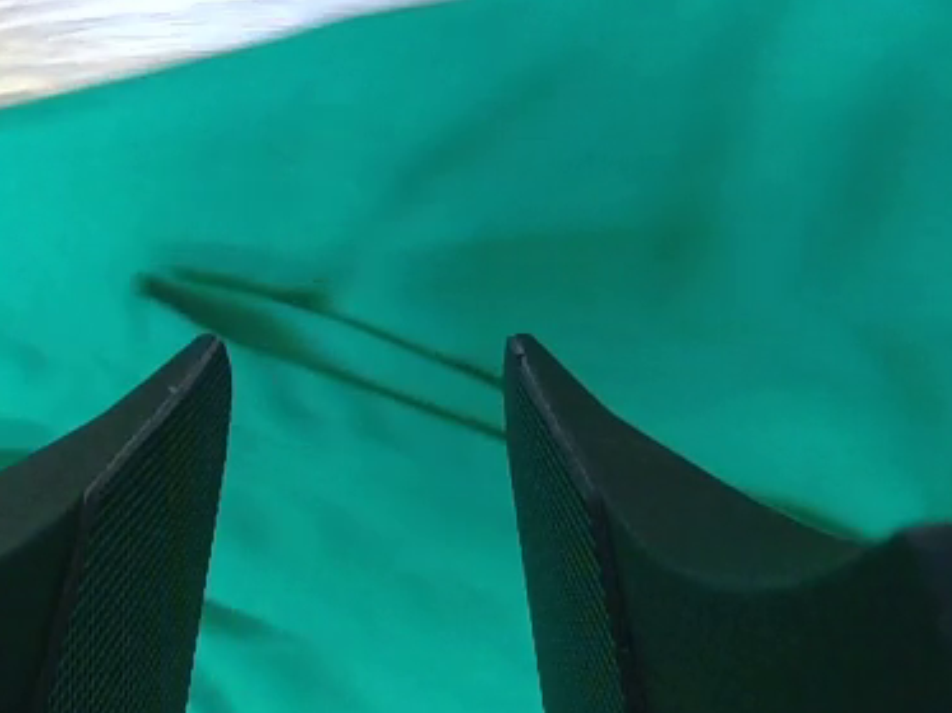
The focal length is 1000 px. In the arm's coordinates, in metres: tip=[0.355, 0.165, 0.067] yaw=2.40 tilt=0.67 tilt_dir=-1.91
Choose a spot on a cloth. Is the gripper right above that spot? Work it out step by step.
Cloth: at (843, 207)
Going straight down, the gripper lands at: (443, 266)
Offset right in the image ~ 0.070 m
Offset up in the image ~ 0.017 m
Image right, in the arm's axes = (cos(yaw), sin(yaw)) = (cos(2.40), sin(2.40)) = (-0.737, 0.675)
Image up, in the arm's axes = (-sin(yaw), cos(yaw)) = (-0.675, -0.737)
Move = offset right * image right + offset up * image up = 0.070 * (-0.737, 0.675) + 0.017 * (-0.675, -0.737) = (-0.063, 0.035) m
Target = tip + move = (0.355, 0.165) + (-0.063, 0.035) = (0.292, 0.200) m
Distance to move = sqrt((-0.063)**2 + 0.035**2) = 0.072 m
Lined up (within 0.02 m)? 0.072 >= 0.02, so no
